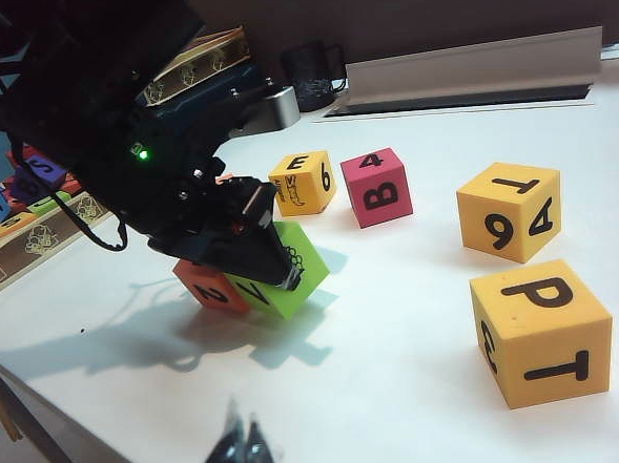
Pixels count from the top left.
Q1. Along the gripper's pointing direction, would the green block @ [269, 298] lie beyond a 31 centimeters advance?
A1. No

